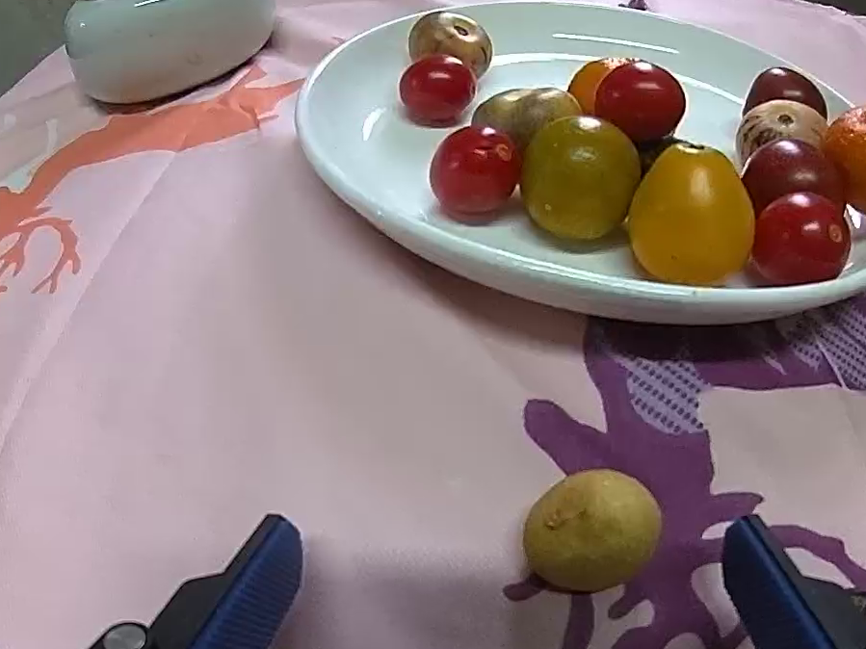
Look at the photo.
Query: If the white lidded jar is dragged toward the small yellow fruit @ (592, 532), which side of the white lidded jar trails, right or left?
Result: Left.
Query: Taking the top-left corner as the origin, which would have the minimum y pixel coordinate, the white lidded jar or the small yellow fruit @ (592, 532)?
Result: The white lidded jar.
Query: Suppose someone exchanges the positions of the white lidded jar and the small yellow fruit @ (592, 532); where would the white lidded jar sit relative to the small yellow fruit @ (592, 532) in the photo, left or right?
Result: Right.
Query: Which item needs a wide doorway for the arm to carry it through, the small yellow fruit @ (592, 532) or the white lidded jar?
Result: The white lidded jar.
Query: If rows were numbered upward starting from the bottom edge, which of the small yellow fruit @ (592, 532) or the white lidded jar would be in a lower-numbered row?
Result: The small yellow fruit.
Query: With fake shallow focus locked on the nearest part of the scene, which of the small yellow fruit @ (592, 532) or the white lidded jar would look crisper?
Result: The small yellow fruit.
